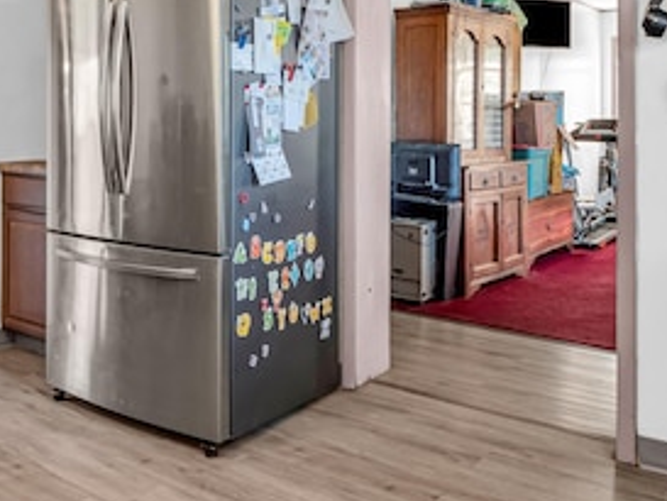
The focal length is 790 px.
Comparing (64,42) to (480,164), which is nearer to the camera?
(64,42)

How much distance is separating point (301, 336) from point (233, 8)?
132cm

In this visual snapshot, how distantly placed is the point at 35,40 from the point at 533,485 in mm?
3062

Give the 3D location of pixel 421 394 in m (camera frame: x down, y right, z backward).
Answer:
(0.60, 0.35, -3.66)

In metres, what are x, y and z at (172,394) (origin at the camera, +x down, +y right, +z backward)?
(0.52, -0.59, -2.91)

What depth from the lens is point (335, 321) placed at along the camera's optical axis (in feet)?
11.5

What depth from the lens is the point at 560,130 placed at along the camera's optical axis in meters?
7.28

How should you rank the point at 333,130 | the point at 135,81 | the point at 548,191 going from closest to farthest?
the point at 135,81, the point at 333,130, the point at 548,191

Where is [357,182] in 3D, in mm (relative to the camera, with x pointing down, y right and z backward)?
(-302, 90, -3472)

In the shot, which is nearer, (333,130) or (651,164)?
(651,164)

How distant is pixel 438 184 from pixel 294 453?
2.85 metres

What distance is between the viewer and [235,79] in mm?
2726

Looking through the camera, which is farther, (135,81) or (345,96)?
(345,96)

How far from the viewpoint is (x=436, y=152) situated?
17.7ft

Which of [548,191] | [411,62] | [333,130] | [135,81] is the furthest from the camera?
[548,191]

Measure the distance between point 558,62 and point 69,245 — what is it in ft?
24.5

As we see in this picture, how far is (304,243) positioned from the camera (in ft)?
10.5

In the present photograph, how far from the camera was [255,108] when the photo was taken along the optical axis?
111 inches

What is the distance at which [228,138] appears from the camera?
271cm

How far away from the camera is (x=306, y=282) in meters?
3.26

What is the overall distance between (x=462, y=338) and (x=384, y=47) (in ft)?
5.69

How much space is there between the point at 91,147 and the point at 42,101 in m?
1.31

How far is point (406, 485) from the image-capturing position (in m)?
2.79
